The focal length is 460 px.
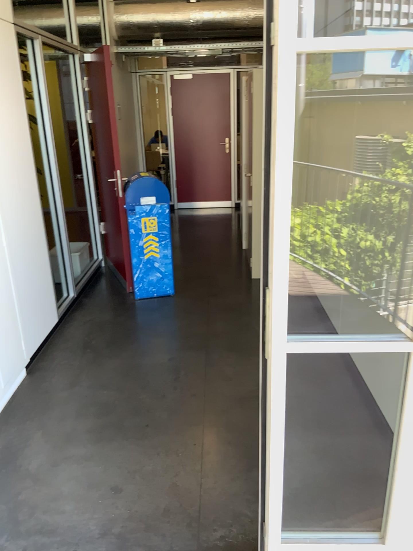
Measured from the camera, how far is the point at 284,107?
1094mm

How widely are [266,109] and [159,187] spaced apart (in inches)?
112

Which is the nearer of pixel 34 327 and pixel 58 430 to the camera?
pixel 58 430

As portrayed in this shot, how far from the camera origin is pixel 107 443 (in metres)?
2.34

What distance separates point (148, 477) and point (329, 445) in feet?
2.86

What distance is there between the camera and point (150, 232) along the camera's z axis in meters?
3.95

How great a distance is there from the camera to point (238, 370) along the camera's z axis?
297 centimetres

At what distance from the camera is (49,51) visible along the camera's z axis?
349cm

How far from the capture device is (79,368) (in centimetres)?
303

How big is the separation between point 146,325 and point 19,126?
1.68 m

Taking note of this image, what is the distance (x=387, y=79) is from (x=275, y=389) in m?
1.71

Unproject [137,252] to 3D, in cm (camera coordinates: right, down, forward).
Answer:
(-60, -15, 404)

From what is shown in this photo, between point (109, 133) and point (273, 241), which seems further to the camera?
point (109, 133)

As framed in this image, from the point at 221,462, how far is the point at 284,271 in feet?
4.37

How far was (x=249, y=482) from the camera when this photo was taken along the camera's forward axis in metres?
2.08

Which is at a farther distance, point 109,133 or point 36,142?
point 109,133

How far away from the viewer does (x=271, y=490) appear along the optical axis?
1.48 metres

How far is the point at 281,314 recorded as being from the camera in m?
1.28

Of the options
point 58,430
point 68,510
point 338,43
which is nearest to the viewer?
point 338,43

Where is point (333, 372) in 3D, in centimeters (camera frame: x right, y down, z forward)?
(79, 63, 283)

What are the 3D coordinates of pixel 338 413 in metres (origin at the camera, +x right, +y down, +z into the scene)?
(0.70, 0.77, 2.45)

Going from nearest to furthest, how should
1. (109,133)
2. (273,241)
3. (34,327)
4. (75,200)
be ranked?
(273,241), (34,327), (109,133), (75,200)

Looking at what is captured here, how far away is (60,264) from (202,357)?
1406 mm
